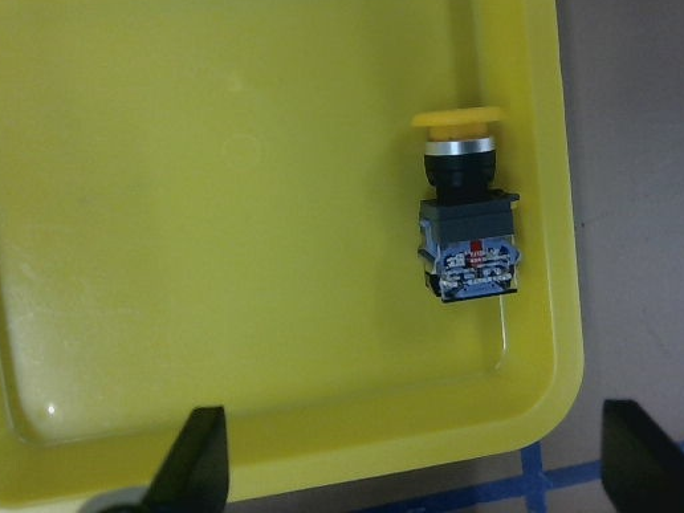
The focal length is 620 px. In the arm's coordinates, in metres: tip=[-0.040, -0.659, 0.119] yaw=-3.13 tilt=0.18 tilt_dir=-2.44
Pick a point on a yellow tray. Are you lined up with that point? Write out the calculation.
Yellow tray: pixel (190, 68)
Where the gripper would land: (357, 328)
Offset right in the picture ≈ -0.068 m
Offset up in the picture ≈ 0.112 m
Picture right, in the arm's axes = (cos(yaw), sin(yaw)) = (cos(-3.13), sin(-3.13)) = (-1.000, -0.012)
Picture up, in the arm's axes = (-sin(yaw), cos(yaw)) = (0.012, -1.000)
Move = offset right · picture right + offset up · picture up = -0.068 · (-1.000, -0.012) + 0.112 · (0.012, -1.000) = (0.069, -0.111) m
Goal = tip + move = (-0.040, -0.659) + (0.069, -0.111) = (0.029, -0.770) m
Length of the move = √(0.069² + (-0.111)²) = 0.131 m
Lined up (within 0.02 m)? 0.131 ≥ 0.02, so no
